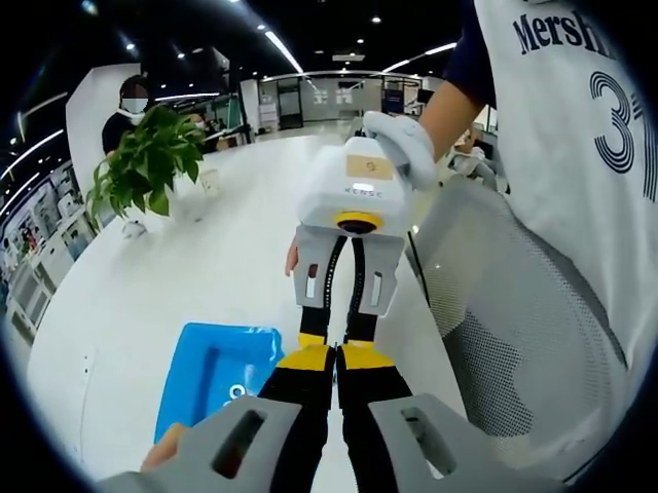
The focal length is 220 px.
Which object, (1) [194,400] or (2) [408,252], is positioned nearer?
(1) [194,400]

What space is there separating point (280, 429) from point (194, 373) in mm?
227

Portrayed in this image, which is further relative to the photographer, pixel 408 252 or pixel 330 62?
pixel 330 62

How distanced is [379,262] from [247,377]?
0.195 meters

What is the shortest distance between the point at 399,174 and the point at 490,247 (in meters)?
0.212

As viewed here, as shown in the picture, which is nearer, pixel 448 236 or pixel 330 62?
pixel 448 236

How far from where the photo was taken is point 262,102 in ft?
15.766

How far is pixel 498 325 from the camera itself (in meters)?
0.208

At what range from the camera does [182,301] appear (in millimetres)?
293

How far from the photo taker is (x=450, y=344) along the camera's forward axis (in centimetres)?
25.3

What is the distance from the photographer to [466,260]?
27.1 centimetres

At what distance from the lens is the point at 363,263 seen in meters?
0.165

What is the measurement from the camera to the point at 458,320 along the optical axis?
0.261 metres

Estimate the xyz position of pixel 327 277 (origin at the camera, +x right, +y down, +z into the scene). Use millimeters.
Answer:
(-3, 24, 168)

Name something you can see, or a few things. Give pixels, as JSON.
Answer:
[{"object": "potted plant", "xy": [149, 158]}, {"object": "grey mesh chair", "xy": [504, 339]}]

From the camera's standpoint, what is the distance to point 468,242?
0.887 feet

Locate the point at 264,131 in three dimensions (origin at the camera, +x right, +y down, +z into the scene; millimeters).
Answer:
(-1899, -3280, 5309)

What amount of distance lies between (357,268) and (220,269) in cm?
28.8
